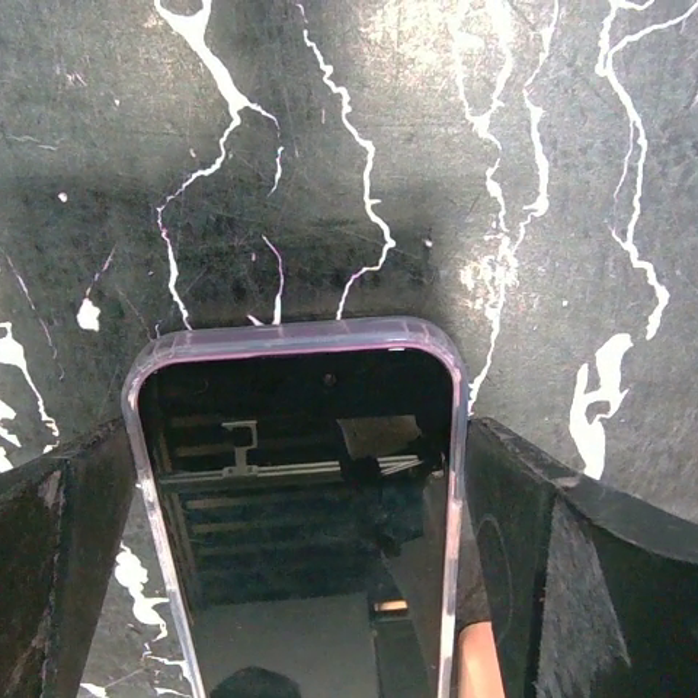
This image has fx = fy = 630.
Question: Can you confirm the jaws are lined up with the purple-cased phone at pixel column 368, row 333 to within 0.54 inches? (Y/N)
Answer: N

